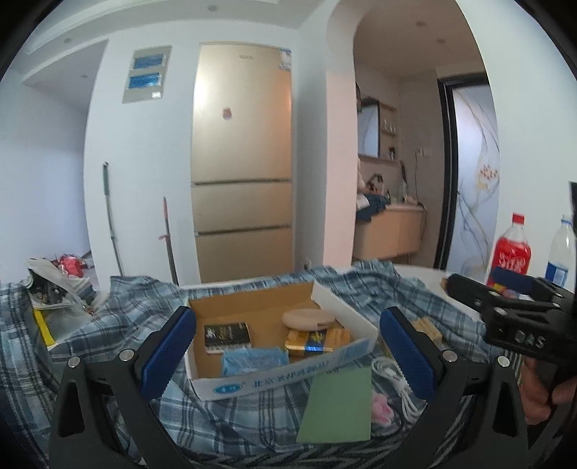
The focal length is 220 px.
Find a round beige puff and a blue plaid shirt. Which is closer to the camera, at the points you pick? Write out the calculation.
Round beige puff: at (308, 319), depth ≈ 30.0 cm
Blue plaid shirt: at (108, 325), depth ≈ 22.8 cm
Compare the depths: 22.8 < 30.0
Closer to the camera: blue plaid shirt
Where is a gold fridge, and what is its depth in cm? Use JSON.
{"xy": [242, 162], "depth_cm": 103.4}
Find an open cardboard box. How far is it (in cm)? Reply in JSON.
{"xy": [281, 375], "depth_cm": 21.1}
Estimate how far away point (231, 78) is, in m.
0.883
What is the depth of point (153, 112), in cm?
116.1
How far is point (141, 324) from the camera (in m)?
0.275
